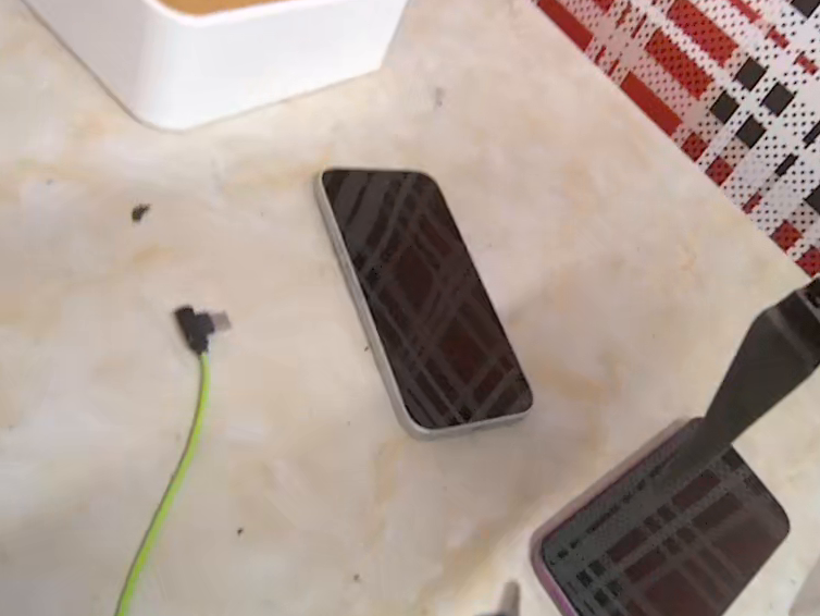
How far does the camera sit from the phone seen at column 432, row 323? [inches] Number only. 14
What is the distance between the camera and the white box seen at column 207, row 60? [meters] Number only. 0.34
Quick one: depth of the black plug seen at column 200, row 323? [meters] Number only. 0.30
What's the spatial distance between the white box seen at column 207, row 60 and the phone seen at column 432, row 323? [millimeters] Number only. 155
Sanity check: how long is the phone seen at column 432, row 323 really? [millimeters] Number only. 145
